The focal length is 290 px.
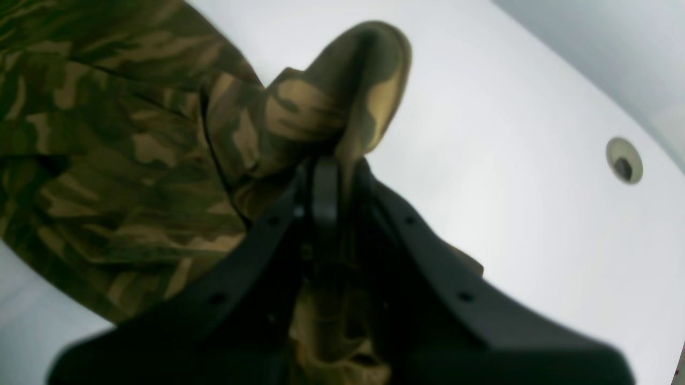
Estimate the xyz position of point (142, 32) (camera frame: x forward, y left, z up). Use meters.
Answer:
(0.237, 0.164, 0.131)

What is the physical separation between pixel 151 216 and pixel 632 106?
0.63 metres

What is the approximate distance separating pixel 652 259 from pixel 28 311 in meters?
0.63

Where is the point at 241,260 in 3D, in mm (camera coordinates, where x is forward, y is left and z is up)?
(70, 24, -16)

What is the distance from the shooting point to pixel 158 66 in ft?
0.77

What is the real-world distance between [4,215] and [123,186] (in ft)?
0.23

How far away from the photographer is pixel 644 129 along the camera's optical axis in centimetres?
41.8

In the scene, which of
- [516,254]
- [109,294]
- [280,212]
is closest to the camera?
[280,212]

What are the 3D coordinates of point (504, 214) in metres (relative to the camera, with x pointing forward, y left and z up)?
(0.319, -0.176, -0.023)

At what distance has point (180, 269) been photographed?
0.656 ft

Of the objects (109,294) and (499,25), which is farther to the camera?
(499,25)

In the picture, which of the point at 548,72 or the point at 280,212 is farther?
the point at 548,72

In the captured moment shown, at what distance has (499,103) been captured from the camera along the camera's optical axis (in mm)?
350

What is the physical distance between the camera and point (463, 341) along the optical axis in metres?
0.05

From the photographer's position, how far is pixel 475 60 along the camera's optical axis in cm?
35.5

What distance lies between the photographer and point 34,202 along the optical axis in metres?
0.19

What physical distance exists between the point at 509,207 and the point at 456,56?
186mm

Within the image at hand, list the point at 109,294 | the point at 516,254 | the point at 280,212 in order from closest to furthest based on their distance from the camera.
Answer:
the point at 280,212 → the point at 109,294 → the point at 516,254

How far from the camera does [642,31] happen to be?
377 millimetres

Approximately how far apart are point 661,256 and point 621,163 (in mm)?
130

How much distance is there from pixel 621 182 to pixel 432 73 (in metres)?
0.29

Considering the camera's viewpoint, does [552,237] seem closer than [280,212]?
No

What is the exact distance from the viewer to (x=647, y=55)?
0.39 metres
